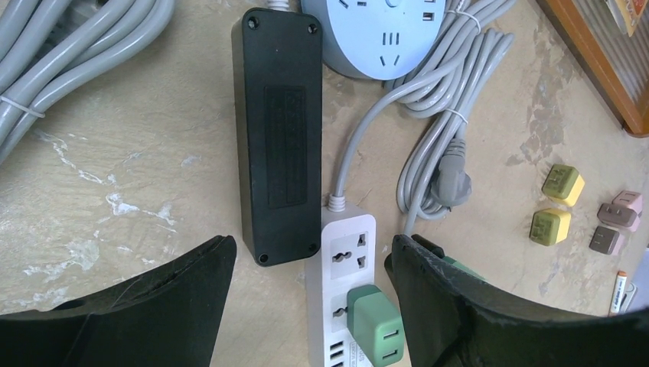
**Question:** After mirroring the image left-to-right, would the round blue socket @ (379,34) sit to the left or right of the black power strip @ (279,130)?
**Answer:** left

**Question:** If you slide a card upward over the picture from the bottom, which of the black power strip @ (279,130) or the plug @ (376,329) disappears later?
**Answer:** the black power strip

**Question:** Suppose the round blue socket @ (379,34) slid a tiny bit right within the picture. Would its on-screen distance from the black power strip @ (279,130) grow?
**Answer:** yes

